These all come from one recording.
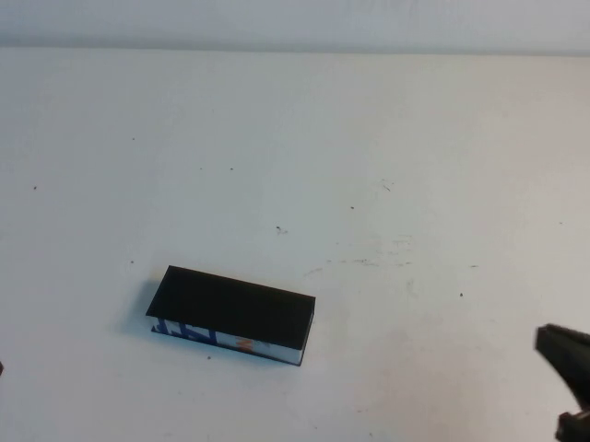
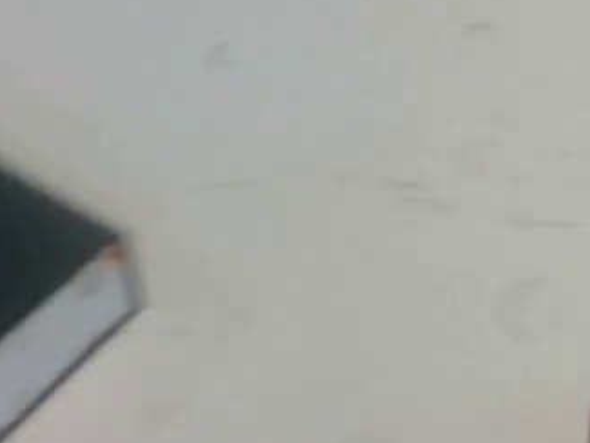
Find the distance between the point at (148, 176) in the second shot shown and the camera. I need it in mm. 410 millimetres
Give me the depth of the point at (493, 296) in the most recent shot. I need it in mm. 357 millimetres
